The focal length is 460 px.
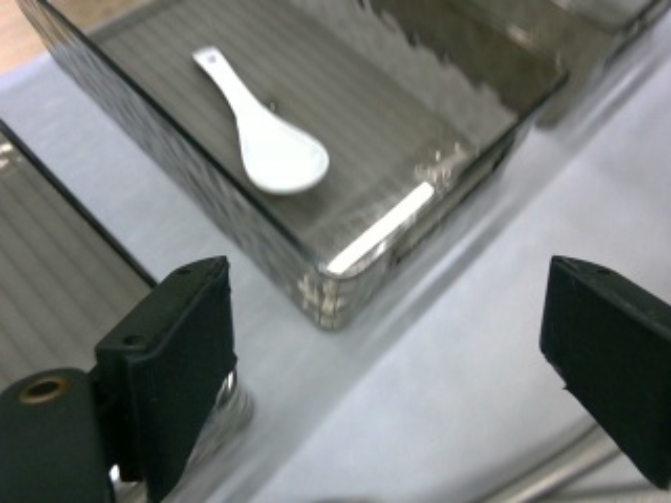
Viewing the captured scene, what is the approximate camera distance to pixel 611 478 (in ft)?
0.658

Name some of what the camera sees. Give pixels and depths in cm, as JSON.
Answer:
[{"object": "white spoon", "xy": [269, 147], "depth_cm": 24.8}]

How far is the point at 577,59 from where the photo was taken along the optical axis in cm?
23.9

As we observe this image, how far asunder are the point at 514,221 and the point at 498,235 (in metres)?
0.015

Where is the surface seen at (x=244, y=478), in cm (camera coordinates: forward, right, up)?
(19.5, -3.9, -9.7)

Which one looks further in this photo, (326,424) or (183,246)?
(183,246)

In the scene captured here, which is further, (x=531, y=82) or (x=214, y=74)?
(x=214, y=74)

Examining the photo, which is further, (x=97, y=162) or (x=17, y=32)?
(x=17, y=32)

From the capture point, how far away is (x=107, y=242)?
238mm

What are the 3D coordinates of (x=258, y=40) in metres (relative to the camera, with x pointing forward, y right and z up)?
(0.305, -0.051, 0.141)

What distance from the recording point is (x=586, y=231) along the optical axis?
0.839 ft

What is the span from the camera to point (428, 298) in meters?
0.234

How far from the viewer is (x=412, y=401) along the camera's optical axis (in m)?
0.212

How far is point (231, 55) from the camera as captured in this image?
298mm

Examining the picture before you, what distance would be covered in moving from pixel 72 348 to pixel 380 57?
241mm

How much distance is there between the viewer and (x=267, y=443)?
20.2 cm

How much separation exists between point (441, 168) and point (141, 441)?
0.233m

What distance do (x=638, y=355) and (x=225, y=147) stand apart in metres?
0.238
